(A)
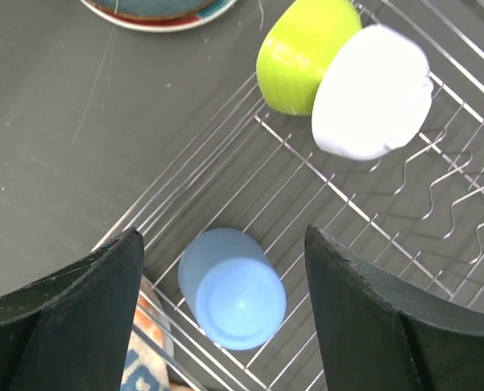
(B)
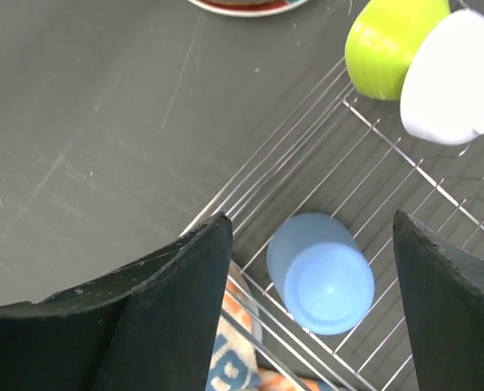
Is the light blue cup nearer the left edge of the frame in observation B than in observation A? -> No
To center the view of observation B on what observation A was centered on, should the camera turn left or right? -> Right
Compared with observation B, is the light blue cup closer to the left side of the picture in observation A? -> Yes
